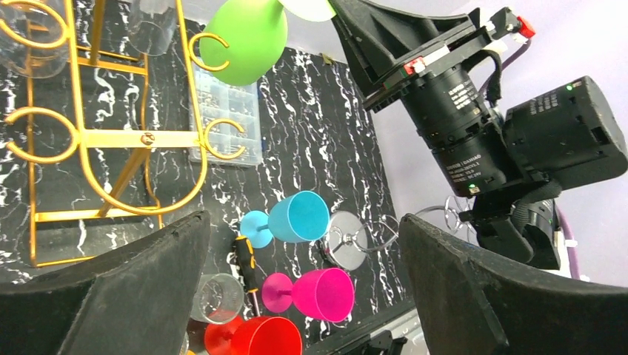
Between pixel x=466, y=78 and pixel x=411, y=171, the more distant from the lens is pixel x=411, y=171.
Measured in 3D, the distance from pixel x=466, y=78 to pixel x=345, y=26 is 106mm.
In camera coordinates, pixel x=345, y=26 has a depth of 255mm.
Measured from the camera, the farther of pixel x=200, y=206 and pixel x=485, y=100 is pixel x=200, y=206.
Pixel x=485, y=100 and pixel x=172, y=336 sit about 283mm from each other.
